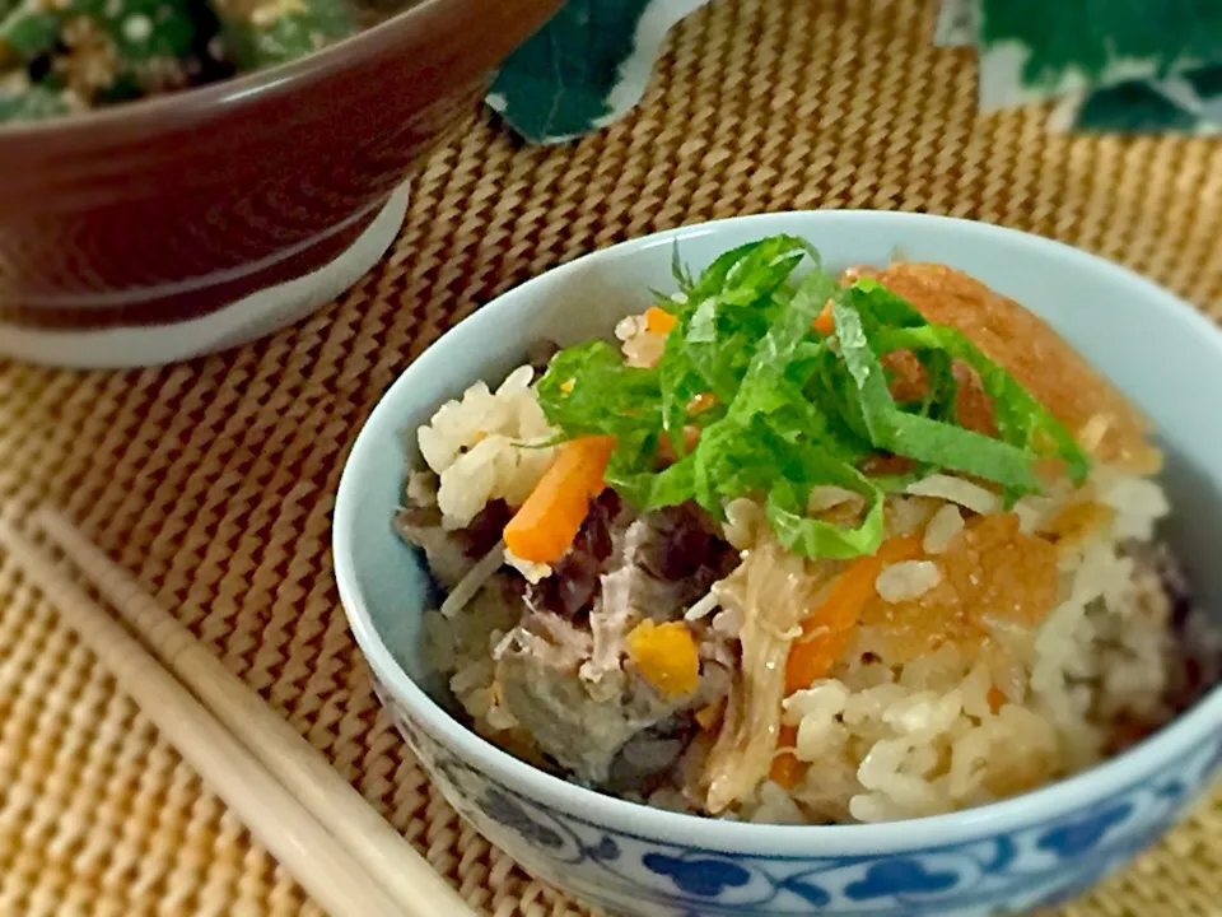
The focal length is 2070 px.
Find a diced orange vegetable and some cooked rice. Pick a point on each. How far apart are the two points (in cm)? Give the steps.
Diced orange vegetable: at (840, 614), depth ≈ 24.8 cm
Cooked rice: at (867, 692), depth ≈ 24.5 cm
Gap in the image plane ≈ 0.9 cm
Depth gap = 24.8 - 24.5 = 0.3 cm
Straight-line distance = √(gap in the image plane² + depth gap²) = √(0.9² + 0.3²) = 0.9 cm
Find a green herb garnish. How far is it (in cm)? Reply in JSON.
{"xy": [794, 400], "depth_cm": 25.2}
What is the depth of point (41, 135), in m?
0.267
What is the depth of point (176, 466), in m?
0.334
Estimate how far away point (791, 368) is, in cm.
25.5
